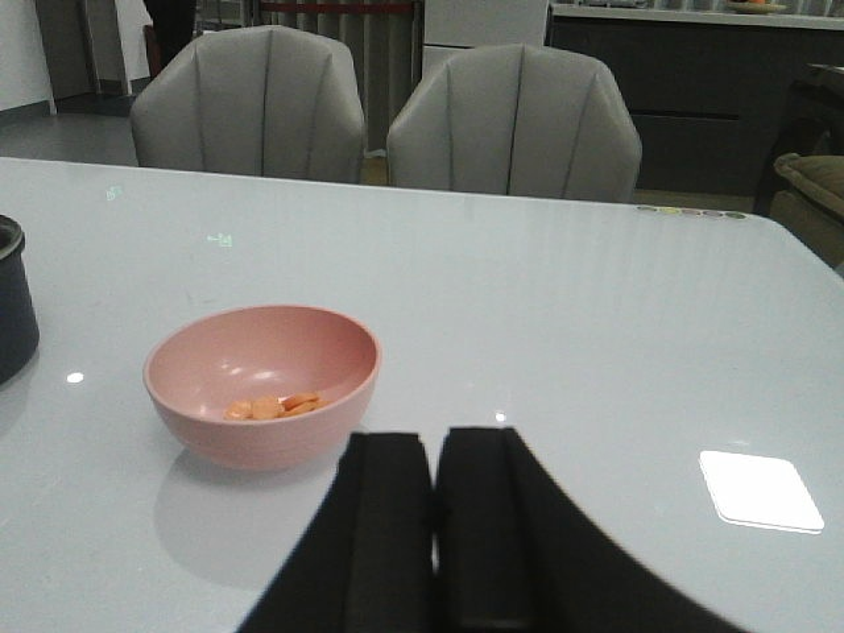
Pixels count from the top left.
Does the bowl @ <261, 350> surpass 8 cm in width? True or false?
true
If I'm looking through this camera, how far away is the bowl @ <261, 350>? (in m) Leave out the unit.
0.440
